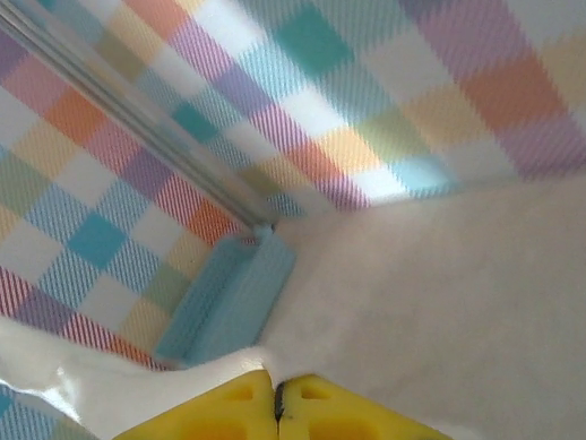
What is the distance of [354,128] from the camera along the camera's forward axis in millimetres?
667

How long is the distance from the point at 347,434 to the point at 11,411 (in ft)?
2.818

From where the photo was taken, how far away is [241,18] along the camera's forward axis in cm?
59.0

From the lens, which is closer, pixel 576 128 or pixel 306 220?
pixel 576 128

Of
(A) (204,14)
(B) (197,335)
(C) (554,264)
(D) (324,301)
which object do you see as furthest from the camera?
(B) (197,335)

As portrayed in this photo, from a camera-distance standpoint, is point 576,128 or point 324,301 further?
point 324,301

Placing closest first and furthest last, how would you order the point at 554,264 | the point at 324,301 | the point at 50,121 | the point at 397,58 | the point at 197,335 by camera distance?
the point at 554,264, the point at 397,58, the point at 324,301, the point at 50,121, the point at 197,335

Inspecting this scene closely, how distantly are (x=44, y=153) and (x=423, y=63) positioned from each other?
2.218 feet

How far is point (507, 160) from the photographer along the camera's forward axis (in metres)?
0.588

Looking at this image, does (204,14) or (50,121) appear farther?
(50,121)

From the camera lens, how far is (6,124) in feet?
2.525

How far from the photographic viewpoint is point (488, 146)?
1.919 ft

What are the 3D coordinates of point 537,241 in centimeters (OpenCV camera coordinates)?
(27.7, 2.5, 51.5)

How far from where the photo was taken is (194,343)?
2.967 feet

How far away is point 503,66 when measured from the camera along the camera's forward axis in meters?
0.487

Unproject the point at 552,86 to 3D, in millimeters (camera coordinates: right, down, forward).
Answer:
(274, -141, 483)

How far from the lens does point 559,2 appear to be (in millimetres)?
416

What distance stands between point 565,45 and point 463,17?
0.099m

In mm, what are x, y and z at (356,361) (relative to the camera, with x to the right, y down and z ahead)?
(84, 187, 589)

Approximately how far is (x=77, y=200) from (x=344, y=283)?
0.525 m

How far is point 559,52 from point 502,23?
0.206ft

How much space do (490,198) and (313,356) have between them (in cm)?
33.2

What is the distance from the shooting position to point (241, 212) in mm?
1030
